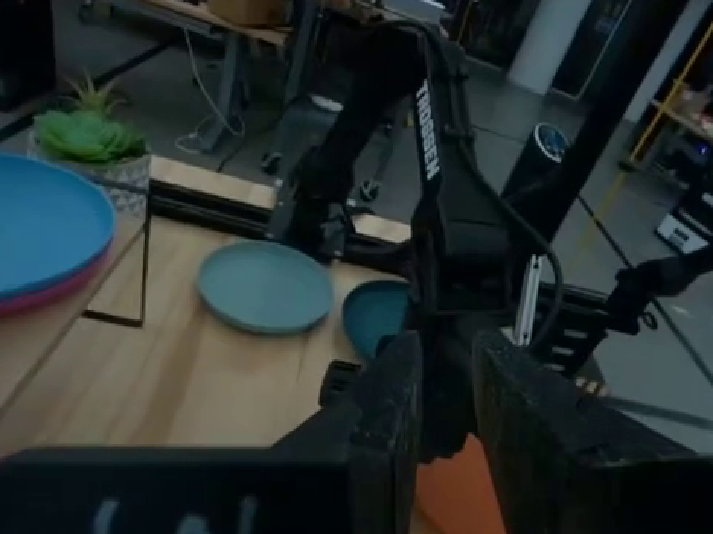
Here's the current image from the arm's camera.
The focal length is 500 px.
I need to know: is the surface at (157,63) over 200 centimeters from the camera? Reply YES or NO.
YES
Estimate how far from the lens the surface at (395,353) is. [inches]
3.6
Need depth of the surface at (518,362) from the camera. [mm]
85
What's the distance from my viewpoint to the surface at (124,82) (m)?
3.177
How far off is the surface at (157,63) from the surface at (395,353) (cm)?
405.0
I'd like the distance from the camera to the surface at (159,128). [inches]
111.9
